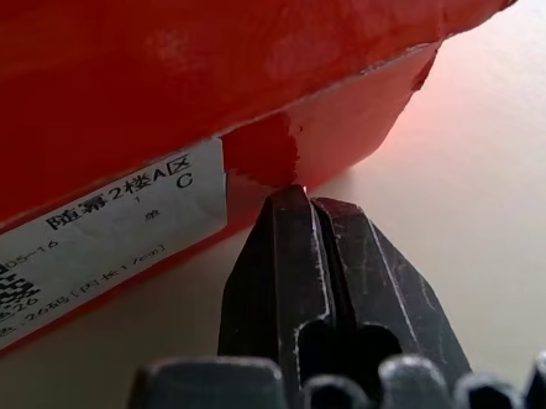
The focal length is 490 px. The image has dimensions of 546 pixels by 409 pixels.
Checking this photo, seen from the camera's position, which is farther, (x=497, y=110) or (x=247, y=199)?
(x=497, y=110)

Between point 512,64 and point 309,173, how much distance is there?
92 millimetres

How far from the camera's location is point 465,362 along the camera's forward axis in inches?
2.40

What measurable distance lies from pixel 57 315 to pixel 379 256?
61 mm

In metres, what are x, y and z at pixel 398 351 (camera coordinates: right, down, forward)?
(0.015, 0.018, 0.060)

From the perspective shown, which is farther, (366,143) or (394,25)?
(366,143)

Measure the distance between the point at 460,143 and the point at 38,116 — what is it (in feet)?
0.364

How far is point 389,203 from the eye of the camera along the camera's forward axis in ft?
0.399

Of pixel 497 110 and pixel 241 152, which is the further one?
pixel 497 110

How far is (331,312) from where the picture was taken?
0.210 feet

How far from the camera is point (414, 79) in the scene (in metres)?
0.097

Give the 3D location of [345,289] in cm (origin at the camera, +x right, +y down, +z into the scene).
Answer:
(1.0, 1.2, 6.7)

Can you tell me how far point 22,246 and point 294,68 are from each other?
0.146 feet

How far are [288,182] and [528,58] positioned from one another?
0.351 feet

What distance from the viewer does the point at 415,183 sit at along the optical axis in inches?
4.95

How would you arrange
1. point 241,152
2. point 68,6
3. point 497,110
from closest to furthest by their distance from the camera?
1. point 68,6
2. point 241,152
3. point 497,110

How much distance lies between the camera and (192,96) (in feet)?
0.201

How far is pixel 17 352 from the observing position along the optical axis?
0.324ft

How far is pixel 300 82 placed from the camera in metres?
0.063

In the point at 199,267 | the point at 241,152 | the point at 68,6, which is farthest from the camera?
the point at 199,267

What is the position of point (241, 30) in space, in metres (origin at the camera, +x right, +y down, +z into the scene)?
(-0.004, -0.022, 0.060)

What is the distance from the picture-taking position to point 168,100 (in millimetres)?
61
